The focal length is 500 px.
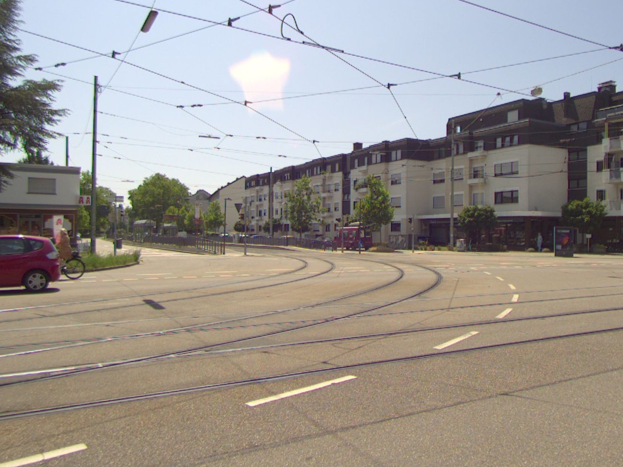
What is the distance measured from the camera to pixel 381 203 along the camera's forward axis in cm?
5042

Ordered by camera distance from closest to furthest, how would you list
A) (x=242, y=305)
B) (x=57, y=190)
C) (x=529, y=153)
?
(x=242, y=305)
(x=57, y=190)
(x=529, y=153)

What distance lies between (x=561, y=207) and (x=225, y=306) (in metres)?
43.4

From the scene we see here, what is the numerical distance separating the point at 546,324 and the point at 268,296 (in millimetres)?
6038

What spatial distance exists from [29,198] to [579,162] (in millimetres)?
51793

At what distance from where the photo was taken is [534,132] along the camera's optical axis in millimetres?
49827

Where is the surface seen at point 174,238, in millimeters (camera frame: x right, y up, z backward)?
(-14629, -441, -53849)

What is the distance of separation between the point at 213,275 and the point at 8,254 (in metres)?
6.29

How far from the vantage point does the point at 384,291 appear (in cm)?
1294

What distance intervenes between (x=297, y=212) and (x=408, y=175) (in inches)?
575

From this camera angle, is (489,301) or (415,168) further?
(415,168)

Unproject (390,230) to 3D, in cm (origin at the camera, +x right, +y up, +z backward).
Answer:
(860, 33, -5532)

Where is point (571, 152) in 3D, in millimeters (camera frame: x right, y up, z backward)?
(26664, 8004, -51869)

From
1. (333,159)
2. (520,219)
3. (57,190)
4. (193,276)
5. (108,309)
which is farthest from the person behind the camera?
(333,159)

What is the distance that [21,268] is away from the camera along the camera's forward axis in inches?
524

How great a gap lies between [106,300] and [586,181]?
5073 centimetres

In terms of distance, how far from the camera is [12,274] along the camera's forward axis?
43.3 ft

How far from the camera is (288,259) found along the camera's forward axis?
88.2 feet

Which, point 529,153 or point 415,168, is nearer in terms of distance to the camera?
point 529,153

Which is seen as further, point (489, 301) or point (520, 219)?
point (520, 219)

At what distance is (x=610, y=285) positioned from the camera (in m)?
15.1

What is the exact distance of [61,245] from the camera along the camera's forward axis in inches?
548

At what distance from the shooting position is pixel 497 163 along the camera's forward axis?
5225 cm
